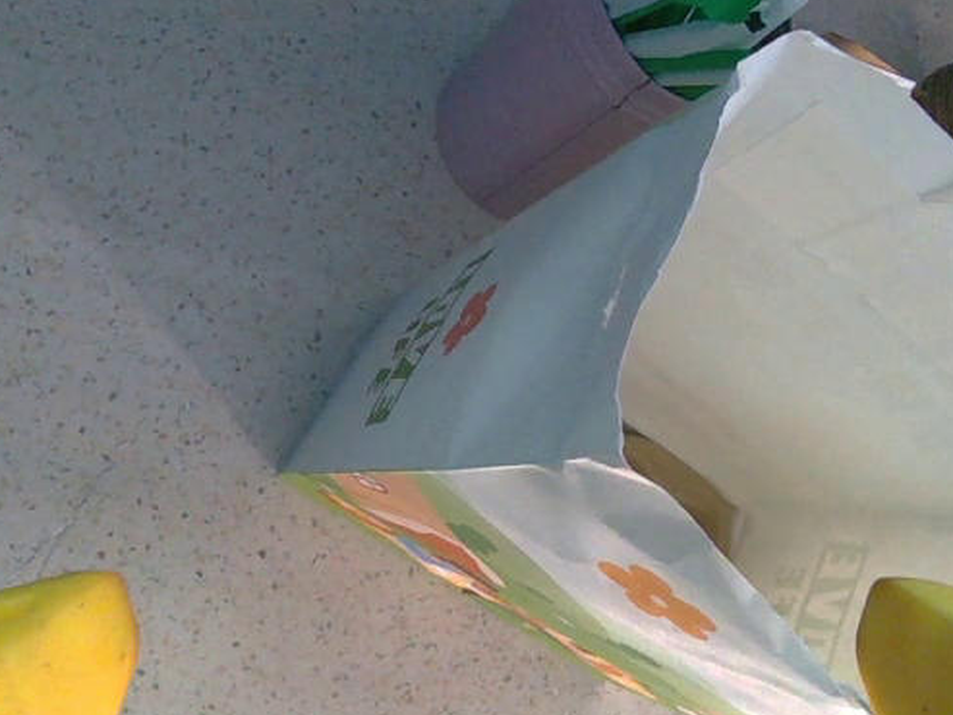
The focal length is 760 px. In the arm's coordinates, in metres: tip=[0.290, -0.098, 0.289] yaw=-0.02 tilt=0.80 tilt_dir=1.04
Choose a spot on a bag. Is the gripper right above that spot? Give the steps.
Bag: at (859, 354)
Going straight down, the gripper lands at: (219, 522)
Gap right in the picture ≈ 0.182 m
Gap up in the picture ≈ 0.062 m
Picture right, in the arm's axes = (cos(yaw), sin(yaw)) = (cos(-0.02), sin(-0.02)) = (1.000, -0.020)
Picture up, in the arm's axes = (-sin(yaw), cos(yaw)) = (0.020, 1.000)
Move = gap right × picture right + gap up × picture up = 0.182 × (1.000, -0.020) + 0.062 × (0.020, 1.000) = (0.183, 0.058) m
Goal = tip + move = (0.290, -0.098) + (0.183, 0.058) = (0.473, -0.040) m
Length of the move = √(0.183² + 0.058²) = 0.192 m
Lined up (within 0.02 m)? 0.192 ≥ 0.02, so no
